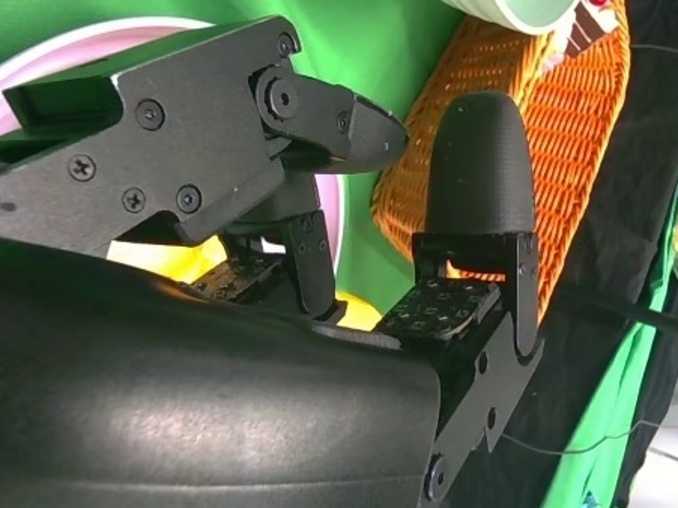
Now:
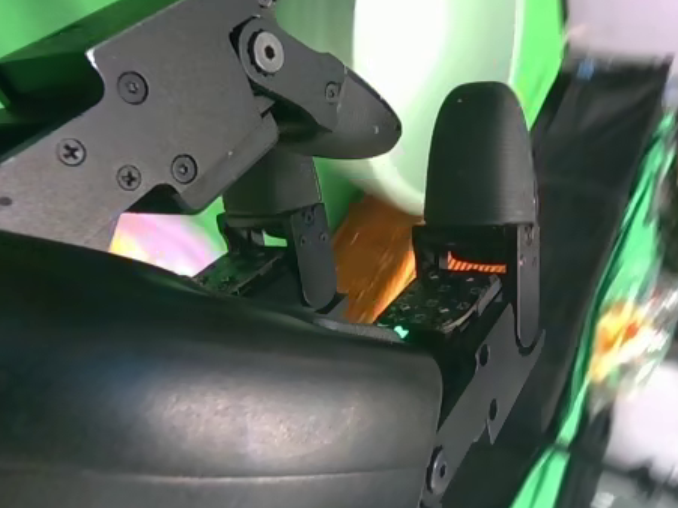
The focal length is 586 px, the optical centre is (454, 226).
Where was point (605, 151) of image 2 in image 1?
out of view
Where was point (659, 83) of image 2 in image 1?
out of view
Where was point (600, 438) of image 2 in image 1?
out of view
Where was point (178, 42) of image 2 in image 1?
moved
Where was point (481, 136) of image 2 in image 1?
moved
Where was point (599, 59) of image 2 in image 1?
out of view
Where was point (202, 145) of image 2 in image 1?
moved
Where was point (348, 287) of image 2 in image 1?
hidden
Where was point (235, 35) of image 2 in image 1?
on the gripper
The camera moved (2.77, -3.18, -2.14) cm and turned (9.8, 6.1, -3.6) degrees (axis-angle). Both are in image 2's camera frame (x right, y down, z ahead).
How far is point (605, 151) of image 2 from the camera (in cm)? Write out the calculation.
Match in image 1: out of view, so can't triangulate
Depth by eye ≈ 115.0 cm
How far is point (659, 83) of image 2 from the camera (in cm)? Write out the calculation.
Match in image 1: out of view, so can't triangulate
Depth by eye ≈ 121.8 cm
